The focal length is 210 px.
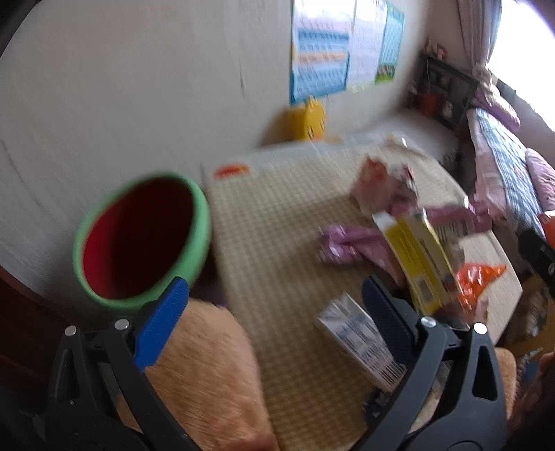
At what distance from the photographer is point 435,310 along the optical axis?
0.556 feet

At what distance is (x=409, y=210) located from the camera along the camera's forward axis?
0.296 m

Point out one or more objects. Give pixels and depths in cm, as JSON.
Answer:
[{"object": "fuzzy orange cushion", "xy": [205, 364], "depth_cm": 13.0}]

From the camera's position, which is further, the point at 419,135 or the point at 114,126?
the point at 419,135

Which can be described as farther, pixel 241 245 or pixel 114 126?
pixel 114 126

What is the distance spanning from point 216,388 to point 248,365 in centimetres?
4.2

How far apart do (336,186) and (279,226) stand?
0.128 metres

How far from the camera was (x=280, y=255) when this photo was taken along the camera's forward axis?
0.275 meters

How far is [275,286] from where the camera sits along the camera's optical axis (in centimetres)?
25.0

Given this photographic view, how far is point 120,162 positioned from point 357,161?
1.698 feet

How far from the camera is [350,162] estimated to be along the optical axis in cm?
39.8

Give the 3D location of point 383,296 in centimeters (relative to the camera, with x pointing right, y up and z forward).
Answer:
(5.0, -3.6, 8.5)

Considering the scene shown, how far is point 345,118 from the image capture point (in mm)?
1028

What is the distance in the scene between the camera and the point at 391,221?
0.748 feet

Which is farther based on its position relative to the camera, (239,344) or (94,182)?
(94,182)

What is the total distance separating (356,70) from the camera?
2.684 ft

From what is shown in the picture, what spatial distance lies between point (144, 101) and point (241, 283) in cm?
41.5

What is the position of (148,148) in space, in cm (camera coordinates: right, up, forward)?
(-30.0, 16.4, 41.8)
